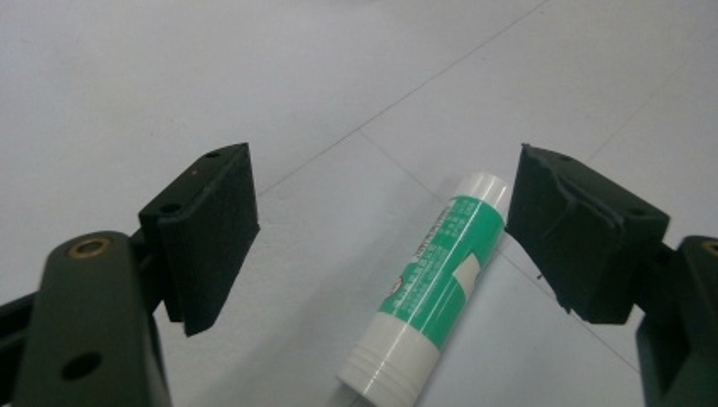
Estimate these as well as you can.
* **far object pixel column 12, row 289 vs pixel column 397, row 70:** pixel column 397, row 70
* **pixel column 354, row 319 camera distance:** 14cm
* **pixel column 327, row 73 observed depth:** 21cm
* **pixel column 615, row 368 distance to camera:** 13cm
